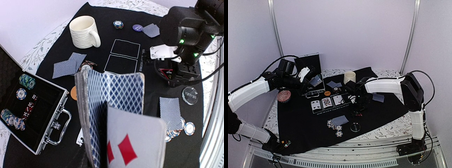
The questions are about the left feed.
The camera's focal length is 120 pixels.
| sensor-to-spot at (138, 27) distance | 460 mm |
| the spot at (131, 14) ↔ the deck @ (108, 101) distance | 562 mm |
| viewer distance to the deck @ (108, 101) | 84 mm |
| deeper of the open case @ (35, 118) and the spot at (150, 34) | The spot at (150, 34) |
| the spot at (93, 139) camera range | 62 mm |
